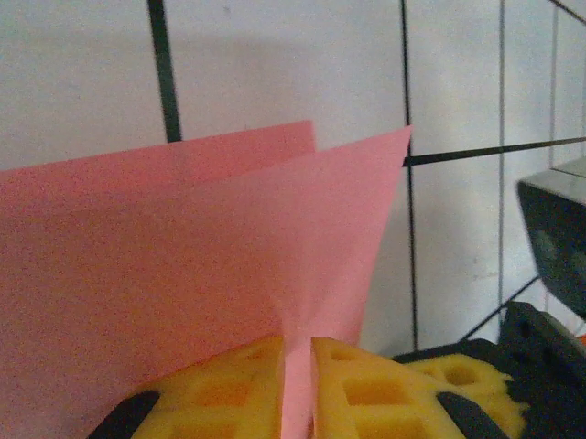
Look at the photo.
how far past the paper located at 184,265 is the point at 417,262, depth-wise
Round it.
8 centimeters

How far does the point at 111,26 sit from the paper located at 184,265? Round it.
5 centimeters

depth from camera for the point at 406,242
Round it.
15 centimeters

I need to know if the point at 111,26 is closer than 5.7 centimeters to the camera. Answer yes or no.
no

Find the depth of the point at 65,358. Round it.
7 centimeters

